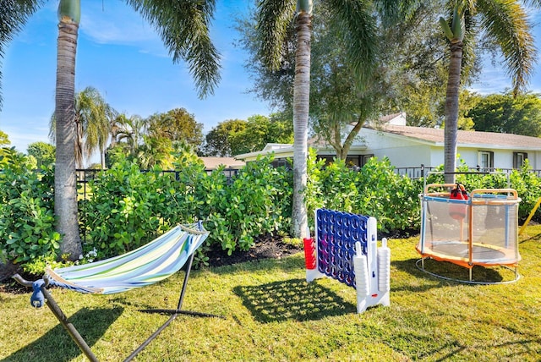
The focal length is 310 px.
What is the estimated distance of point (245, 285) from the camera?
410 cm

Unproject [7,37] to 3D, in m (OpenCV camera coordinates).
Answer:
(-5.37, -2.92, 6.29)

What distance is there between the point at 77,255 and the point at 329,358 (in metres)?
3.74

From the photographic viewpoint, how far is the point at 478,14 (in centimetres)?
762

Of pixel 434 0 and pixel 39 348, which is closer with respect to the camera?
pixel 39 348

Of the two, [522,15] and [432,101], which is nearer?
[522,15]

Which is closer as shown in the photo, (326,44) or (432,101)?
(326,44)

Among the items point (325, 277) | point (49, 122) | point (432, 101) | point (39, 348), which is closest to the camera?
point (39, 348)

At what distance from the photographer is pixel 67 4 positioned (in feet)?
14.3

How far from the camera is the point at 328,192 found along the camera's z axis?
6.30 m

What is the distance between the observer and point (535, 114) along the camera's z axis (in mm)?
31641

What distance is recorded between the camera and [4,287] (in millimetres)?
3887

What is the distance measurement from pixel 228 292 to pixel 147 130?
30520 millimetres

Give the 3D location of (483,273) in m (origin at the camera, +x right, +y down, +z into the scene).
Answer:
(3.14, 1.36, 4.53)

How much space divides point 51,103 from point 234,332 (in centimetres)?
2099

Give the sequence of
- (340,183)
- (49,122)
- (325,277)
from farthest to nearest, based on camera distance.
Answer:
1. (49,122)
2. (340,183)
3. (325,277)

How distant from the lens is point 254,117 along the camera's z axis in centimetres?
3959

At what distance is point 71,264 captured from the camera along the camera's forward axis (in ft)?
13.6

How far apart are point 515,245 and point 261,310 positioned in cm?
360

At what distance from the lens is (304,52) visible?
6070 mm

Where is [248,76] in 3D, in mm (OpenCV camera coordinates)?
(-953, -4617, 13633)

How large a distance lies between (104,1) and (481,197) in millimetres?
7054

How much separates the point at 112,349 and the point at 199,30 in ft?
19.3
